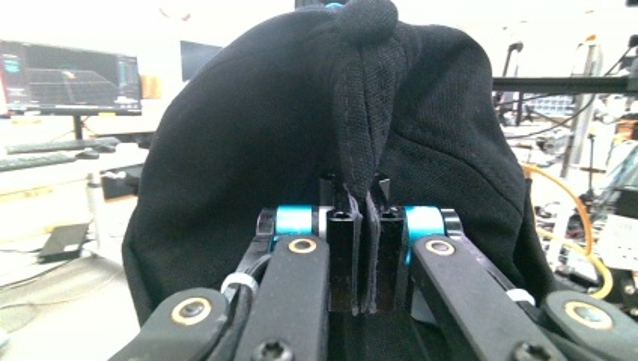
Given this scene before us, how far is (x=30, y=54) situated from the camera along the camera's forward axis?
140.2 cm

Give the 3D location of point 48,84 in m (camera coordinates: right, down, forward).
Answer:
(-1.222, -0.433, 1.464)

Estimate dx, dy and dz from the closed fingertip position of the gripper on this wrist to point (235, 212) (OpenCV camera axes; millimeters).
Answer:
(-45, 6, 23)

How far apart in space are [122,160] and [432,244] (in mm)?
1605

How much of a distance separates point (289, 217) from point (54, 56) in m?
1.903

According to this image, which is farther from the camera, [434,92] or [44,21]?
[44,21]

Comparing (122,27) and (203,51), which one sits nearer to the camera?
(122,27)

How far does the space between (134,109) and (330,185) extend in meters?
1.944

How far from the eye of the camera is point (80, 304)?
146.1 cm

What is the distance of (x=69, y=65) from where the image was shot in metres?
1.510

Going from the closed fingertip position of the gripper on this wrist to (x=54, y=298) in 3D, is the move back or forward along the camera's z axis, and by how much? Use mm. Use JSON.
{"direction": "forward", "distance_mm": 1388}

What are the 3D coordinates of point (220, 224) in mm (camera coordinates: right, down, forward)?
(-41, 18, 136)

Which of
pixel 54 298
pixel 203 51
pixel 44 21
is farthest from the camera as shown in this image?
pixel 203 51

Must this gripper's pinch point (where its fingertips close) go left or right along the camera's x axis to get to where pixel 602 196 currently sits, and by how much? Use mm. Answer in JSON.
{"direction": "right", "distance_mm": 2315}

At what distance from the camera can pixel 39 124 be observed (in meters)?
2.015

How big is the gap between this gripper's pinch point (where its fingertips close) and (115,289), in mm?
1864

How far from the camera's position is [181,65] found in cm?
301.5

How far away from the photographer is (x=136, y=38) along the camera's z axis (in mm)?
2698

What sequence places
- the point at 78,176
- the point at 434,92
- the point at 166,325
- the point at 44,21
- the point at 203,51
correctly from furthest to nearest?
the point at 203,51, the point at 44,21, the point at 78,176, the point at 434,92, the point at 166,325

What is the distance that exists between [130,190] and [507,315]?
9.289ft

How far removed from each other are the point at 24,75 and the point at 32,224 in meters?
0.680

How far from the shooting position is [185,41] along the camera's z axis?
3.005 metres

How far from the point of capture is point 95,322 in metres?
1.356

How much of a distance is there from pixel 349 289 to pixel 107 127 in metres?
2.716

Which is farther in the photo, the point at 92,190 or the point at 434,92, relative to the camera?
the point at 92,190

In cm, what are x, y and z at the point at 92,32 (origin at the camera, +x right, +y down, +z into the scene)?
(-173.2, -113.4, 247.3)

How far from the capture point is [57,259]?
5.944ft
